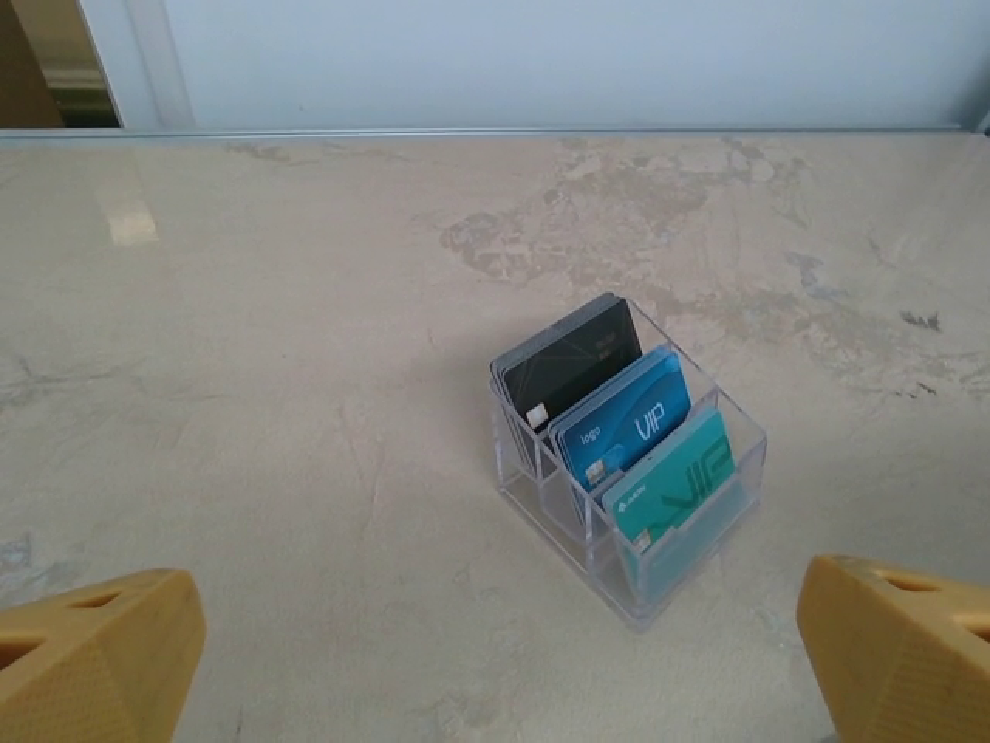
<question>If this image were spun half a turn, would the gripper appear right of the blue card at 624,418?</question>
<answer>yes</answer>
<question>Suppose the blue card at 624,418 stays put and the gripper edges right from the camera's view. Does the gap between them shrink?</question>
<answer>yes</answer>
